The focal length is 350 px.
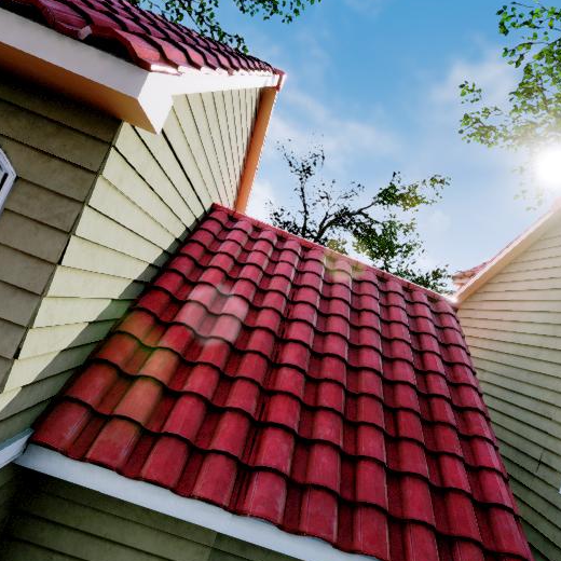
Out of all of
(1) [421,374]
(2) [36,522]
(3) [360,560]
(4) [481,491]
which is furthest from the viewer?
(1) [421,374]

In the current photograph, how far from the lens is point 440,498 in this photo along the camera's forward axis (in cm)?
385

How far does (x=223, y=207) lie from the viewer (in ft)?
22.1

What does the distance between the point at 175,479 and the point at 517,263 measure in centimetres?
879

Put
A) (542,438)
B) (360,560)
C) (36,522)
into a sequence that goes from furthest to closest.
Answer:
(542,438) > (36,522) > (360,560)

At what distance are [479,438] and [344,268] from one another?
3393 millimetres

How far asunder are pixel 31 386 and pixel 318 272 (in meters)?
4.37

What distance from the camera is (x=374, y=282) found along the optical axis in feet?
21.4

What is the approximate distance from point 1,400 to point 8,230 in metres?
1.26

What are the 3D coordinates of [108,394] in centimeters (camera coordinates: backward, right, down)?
(-355, -175, 116)

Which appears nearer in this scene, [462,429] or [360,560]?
[360,560]

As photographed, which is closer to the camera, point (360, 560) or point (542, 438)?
point (360, 560)

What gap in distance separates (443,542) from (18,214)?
4.94m

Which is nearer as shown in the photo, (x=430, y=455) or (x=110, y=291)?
(x=110, y=291)

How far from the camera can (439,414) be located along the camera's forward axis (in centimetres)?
463

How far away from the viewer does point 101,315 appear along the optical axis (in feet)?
12.2

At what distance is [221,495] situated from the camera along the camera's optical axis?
313 cm

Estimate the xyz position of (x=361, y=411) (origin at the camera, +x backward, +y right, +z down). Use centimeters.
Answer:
(-430, 103, 165)

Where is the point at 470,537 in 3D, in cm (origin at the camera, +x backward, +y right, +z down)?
(-352, 198, 268)

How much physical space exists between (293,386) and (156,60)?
350cm

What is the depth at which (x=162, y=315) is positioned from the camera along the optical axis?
447cm

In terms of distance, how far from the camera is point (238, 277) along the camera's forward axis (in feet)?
17.8

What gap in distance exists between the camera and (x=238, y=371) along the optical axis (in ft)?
13.7
